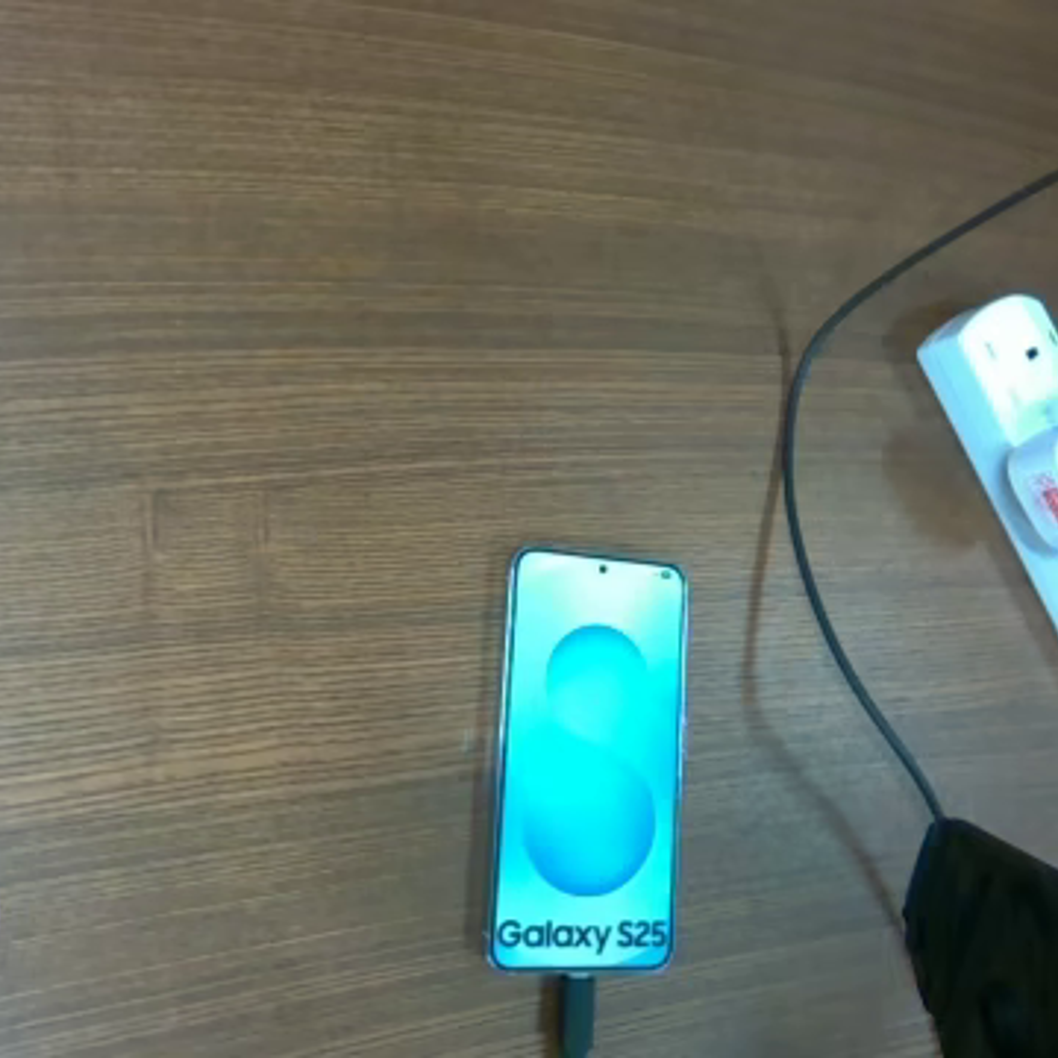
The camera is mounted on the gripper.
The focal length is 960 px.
Taking its longest dimension, the phone measures about 14.5cm.
